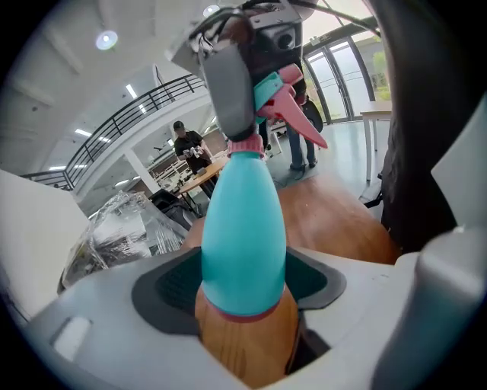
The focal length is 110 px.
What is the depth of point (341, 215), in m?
0.20
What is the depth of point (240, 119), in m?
0.07
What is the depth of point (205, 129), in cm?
429.1
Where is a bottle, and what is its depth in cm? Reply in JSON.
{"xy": [244, 233], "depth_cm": 6.5}
